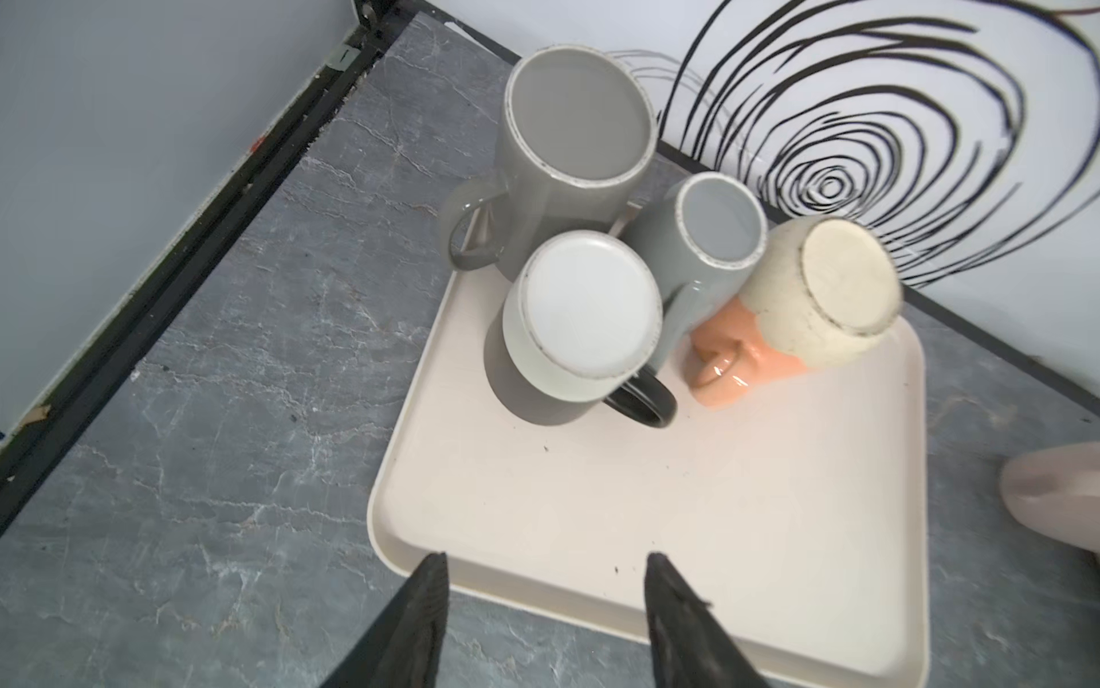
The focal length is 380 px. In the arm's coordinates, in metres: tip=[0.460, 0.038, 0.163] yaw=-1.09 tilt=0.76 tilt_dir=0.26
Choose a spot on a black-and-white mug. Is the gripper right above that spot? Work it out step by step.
Black-and-white mug: at (581, 322)
Going straight down, the gripper lands at: (493, 507)
Offset right in the image ~ 0.028 m
Offset up in the image ~ 0.080 m
Image right, in the arm's axes = (cos(yaw), sin(yaw)) = (cos(-1.09), sin(-1.09)) = (0.462, -0.887)
Image up, in the arm's axes = (-sin(yaw), cos(yaw)) = (0.887, 0.462)
Move = offset right * image right + offset up * image up = 0.028 * (0.462, -0.887) + 0.080 * (0.887, 0.462) = (0.084, 0.012) m
Target = tip + move = (0.460, 0.038) + (0.084, 0.012) = (0.544, 0.050) m
Distance to move = sqrt(0.084**2 + 0.012**2) = 0.085 m
Lined up (within 0.02 m)? 0.085 >= 0.02, so no
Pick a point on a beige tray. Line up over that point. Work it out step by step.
Beige tray: at (686, 505)
Going straight down, the gripper lands at: (493, 507)
Offset right in the image ~ 0.132 m
Offset up in the image ~ -0.002 m
Image right, in the arm's axes = (cos(yaw), sin(yaw)) = (cos(-1.09), sin(-1.09)) = (0.462, -0.887)
Image up, in the arm's axes = (-sin(yaw), cos(yaw)) = (0.887, 0.462)
Move = offset right * image right + offset up * image up = 0.132 * (0.462, -0.887) + (-0.002) * (0.887, 0.462) = (0.059, -0.118) m
Target = tip + move = (0.460, 0.038) + (0.059, -0.118) = (0.519, -0.080) m
Distance to move = sqrt(0.059**2 + (-0.118)**2) = 0.132 m
Lined up before moving (within 0.02 m)? 0.132 >= 0.02, so no
